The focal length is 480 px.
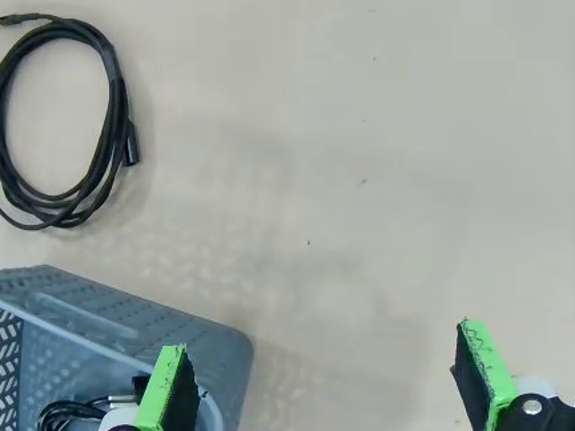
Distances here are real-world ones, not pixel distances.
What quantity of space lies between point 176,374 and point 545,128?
312 millimetres

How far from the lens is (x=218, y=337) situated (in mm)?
320

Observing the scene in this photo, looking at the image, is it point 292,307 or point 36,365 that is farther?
point 36,365

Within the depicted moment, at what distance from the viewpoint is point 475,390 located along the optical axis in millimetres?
108

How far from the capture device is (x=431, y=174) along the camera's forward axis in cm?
32.8

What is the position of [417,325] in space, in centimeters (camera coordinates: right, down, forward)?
(9.3, 8.0, 33.3)

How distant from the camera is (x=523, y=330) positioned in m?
0.323

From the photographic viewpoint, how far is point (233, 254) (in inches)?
13.66

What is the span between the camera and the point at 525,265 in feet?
1.054

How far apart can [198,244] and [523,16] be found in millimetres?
301

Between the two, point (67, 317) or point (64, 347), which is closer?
point (67, 317)

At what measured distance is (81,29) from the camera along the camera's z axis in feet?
1.122

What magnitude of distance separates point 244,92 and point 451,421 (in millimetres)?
295

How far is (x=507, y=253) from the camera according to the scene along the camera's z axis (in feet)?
1.059

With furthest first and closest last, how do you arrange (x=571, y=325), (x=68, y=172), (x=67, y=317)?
(x=68, y=172) > (x=571, y=325) > (x=67, y=317)

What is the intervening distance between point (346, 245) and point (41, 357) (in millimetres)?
280

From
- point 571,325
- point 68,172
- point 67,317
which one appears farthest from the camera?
point 68,172

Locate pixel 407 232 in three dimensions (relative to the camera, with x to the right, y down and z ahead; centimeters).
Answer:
(8.5, 1.2, 33.1)

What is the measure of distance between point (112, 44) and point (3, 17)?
123 mm

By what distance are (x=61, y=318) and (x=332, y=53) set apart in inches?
9.94

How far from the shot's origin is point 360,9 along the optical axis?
12.95 inches

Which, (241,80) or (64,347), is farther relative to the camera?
(64,347)

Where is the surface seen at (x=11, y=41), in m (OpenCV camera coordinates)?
(-0.253, -0.154, 0.366)
